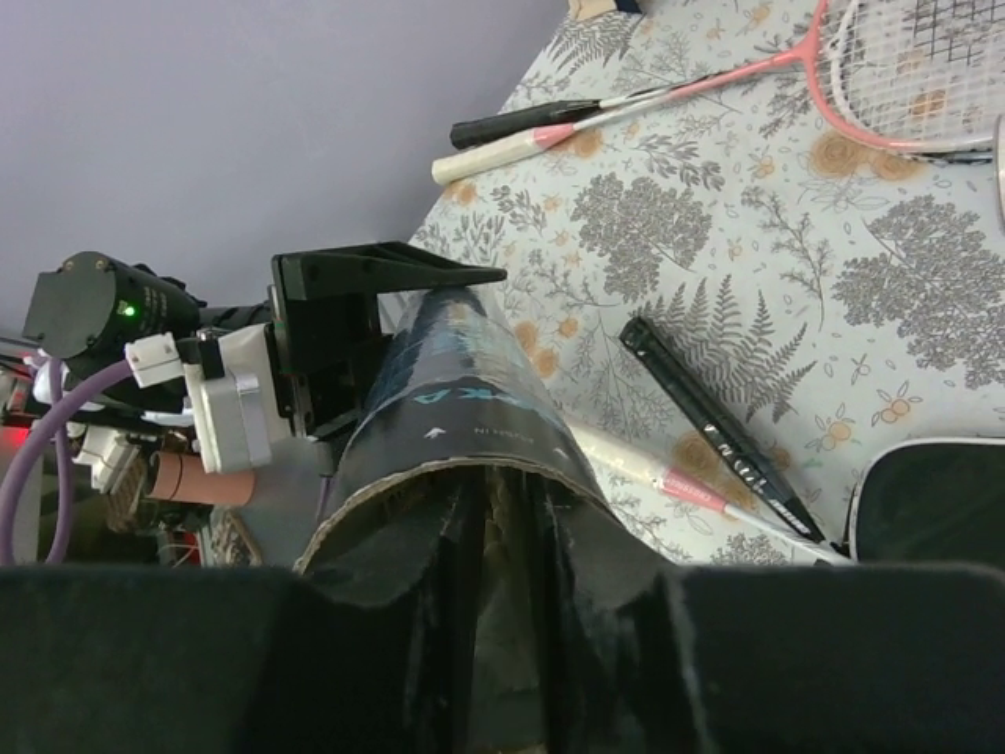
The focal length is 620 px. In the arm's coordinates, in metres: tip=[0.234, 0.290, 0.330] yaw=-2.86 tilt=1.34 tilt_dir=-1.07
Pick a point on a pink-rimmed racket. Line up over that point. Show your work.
Pink-rimmed racket: pixel (905, 74)
Going straight down, the gripper lands at: (501, 463)
Offset right in the image: about 0.093 m
Offset up in the image: about 0.304 m
Image right, in the arm's axes = (cos(yaw), sin(yaw)) = (cos(-2.86), sin(-2.86)) = (-0.961, -0.278)
Image up, in the arm's axes = (-sin(yaw), cos(yaw)) = (0.278, -0.961)
Move = offset right * image right + offset up * image up = 0.093 * (-0.961, -0.278) + 0.304 * (0.278, -0.961) = (-0.005, -0.318) m
Goal = tip + move = (0.234, 0.290) + (-0.005, -0.318) = (0.229, -0.028) m
Length of the move = sqrt((-0.005)^2 + (-0.318)^2) = 0.318 m
Lined up to begin with (within 0.02 m)? 0.318 >= 0.02, so no
